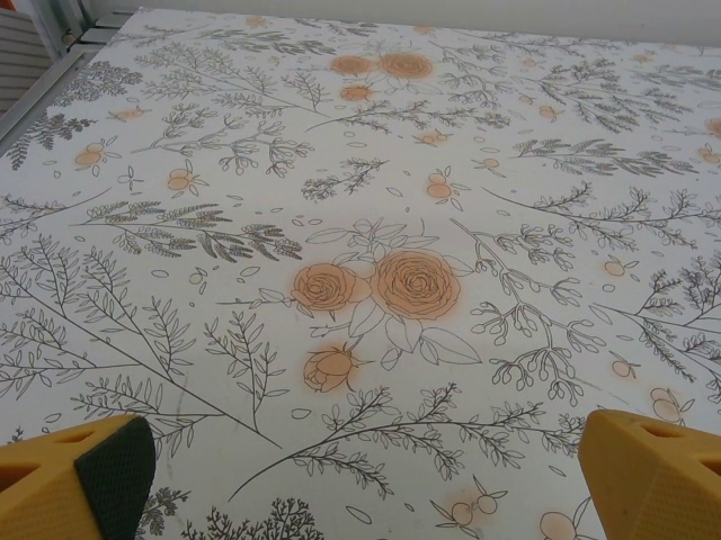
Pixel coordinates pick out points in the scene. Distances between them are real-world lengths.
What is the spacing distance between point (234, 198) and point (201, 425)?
0.391ft

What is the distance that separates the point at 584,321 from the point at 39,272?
0.242m

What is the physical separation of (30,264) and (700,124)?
1.320 feet

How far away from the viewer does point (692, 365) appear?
0.181 meters

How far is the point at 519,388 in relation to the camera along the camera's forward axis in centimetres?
17.1

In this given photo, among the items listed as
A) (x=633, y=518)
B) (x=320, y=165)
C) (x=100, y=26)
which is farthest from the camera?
(x=100, y=26)

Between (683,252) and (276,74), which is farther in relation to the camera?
(276,74)

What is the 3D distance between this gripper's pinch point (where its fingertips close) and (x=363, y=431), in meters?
0.069

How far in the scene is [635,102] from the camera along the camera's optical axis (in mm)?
309

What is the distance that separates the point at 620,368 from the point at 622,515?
0.375ft

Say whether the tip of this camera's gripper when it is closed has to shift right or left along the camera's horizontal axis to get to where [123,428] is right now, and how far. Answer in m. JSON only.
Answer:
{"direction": "left", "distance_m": 0.047}

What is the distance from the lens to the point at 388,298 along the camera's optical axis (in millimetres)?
196

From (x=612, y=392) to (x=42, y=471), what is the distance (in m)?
0.182

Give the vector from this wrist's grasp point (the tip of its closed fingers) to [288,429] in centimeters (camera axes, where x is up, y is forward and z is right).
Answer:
(-2.2, 6.5, -2.6)

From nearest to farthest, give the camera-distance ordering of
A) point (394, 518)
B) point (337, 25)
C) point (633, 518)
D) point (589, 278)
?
point (633, 518) < point (394, 518) < point (589, 278) < point (337, 25)

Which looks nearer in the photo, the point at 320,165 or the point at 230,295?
the point at 230,295

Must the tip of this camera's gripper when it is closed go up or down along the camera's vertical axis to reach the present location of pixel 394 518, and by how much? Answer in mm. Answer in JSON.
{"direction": "down", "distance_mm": 45}

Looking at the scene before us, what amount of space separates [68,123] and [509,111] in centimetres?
27.9

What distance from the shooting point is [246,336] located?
0.593 feet

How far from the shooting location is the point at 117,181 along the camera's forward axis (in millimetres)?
236

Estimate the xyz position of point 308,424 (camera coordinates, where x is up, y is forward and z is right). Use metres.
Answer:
(-0.056, 0.159, -0.017)

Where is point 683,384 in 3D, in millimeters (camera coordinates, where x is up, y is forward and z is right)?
(-46, 175, 131)

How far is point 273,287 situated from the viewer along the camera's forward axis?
0.197 m

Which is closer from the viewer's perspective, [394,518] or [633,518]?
[633,518]

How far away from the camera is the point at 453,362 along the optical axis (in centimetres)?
17.7

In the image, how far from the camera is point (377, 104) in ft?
0.962

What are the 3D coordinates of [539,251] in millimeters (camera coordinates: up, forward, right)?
(9, 217, 90)
